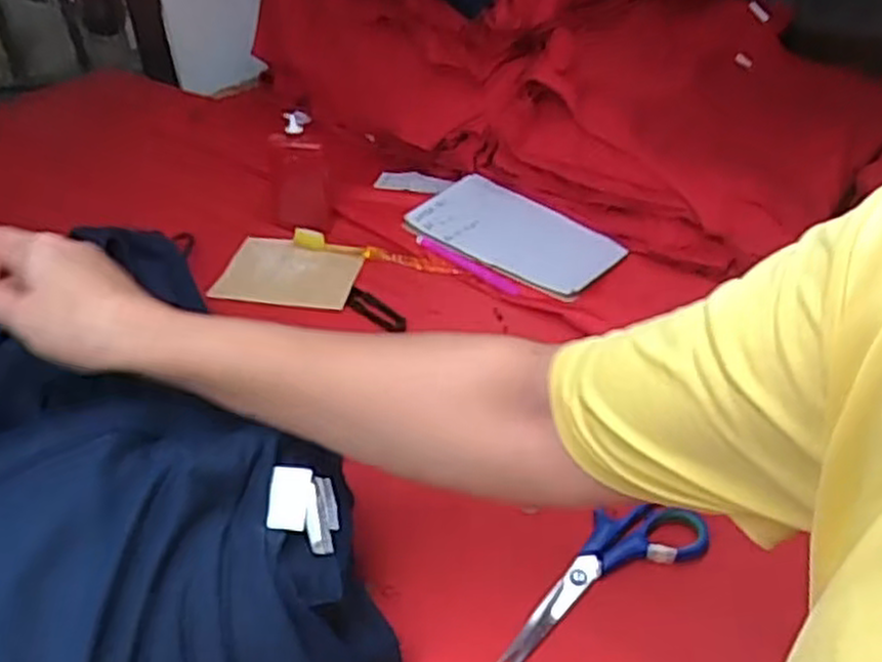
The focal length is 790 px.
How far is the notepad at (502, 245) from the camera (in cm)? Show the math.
Opposite edges: (431, 196), (601, 277)
Physical span ≈ 19.4 cm
Span in pixels = √((601 - 431)² + (277 - 196)²) = 188 px
Distance = focal length × physical span / span in pixels = 790 × 19.4 / 188 = 81.5 cm
